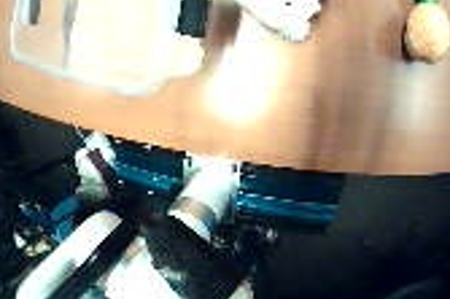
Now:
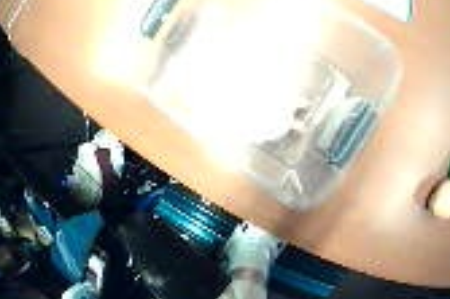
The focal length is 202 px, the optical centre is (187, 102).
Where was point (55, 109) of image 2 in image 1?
[54, 137]
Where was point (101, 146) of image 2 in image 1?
[91, 148]
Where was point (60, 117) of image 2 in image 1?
[58, 138]
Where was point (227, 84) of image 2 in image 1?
[112, 27]
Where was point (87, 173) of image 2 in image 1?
[90, 178]
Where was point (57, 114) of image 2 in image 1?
[56, 137]
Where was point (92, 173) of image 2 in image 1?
[93, 176]
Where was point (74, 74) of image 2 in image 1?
[24, 88]
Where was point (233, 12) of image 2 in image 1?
out of view
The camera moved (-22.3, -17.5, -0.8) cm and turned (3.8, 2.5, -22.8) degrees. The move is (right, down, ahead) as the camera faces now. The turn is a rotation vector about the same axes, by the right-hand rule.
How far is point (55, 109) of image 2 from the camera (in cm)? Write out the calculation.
Same point in image 1: (54, 137)
Lens distortion: too large to triangulate
Depth by eye ≈ 194.5 cm
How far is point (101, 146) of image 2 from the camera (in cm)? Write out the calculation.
Same point in image 1: (91, 148)
Lens distortion: too large to triangulate
Depth by eye ≈ 121.4 cm
